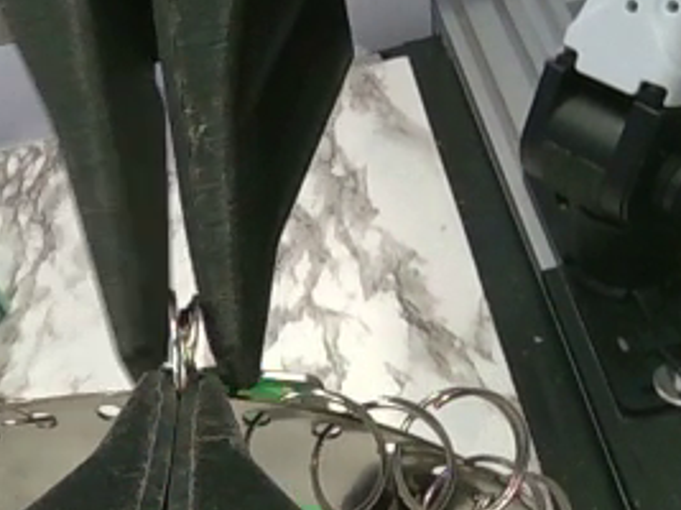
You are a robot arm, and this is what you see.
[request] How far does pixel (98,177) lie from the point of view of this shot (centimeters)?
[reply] Looks like 14.4 centimeters.
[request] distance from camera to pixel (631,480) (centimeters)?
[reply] Pixel (631,480) sits about 52.2 centimeters away.
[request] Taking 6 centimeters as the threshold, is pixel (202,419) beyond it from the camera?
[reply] Yes.
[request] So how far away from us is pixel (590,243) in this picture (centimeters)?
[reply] Depth: 57.5 centimeters.
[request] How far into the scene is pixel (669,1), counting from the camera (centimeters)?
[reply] Pixel (669,1) sits about 46.3 centimeters away.
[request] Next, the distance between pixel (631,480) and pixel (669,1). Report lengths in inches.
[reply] It's about 9.2 inches.
